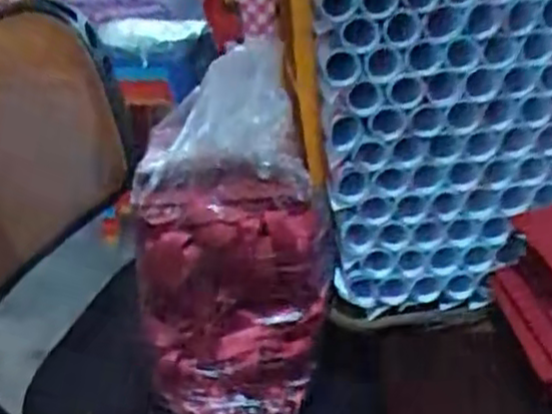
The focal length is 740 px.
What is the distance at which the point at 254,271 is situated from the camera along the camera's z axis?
63.1 cm

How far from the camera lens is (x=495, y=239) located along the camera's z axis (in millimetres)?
635

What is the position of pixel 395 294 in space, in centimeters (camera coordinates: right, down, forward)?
(10.5, 7.7, 65.1)

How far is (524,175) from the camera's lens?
615 mm

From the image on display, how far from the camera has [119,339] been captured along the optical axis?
2.217ft

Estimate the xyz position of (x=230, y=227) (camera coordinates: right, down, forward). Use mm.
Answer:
(-37, 17, 615)

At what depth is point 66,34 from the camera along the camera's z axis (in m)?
1.093

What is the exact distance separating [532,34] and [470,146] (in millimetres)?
96

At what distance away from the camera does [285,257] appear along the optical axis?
0.628 m

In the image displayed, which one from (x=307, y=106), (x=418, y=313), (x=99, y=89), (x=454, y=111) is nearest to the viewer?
(x=454, y=111)

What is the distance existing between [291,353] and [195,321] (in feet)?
0.295

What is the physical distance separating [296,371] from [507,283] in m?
0.201

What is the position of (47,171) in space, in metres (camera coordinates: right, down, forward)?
(-0.441, -0.068, 1.432)

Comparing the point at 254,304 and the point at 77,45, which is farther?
the point at 77,45

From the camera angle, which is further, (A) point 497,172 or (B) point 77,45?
(B) point 77,45

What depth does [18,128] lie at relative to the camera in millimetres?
1362

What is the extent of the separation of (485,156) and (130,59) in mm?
1625

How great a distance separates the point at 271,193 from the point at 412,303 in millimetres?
161

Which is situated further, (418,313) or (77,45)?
(77,45)

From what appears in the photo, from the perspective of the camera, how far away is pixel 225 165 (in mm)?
642

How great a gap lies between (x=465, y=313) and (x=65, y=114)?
793mm

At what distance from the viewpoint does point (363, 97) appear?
1.931 ft

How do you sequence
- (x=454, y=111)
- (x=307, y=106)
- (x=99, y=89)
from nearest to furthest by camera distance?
(x=454, y=111), (x=307, y=106), (x=99, y=89)
